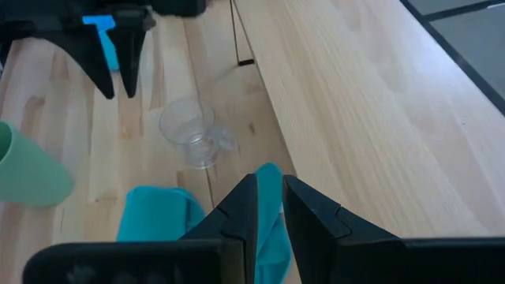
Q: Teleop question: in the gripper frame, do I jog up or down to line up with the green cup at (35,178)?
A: down
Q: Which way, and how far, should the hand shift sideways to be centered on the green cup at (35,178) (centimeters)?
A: left by 28.0
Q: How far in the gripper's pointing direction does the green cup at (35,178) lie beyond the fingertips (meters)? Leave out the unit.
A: 0.186
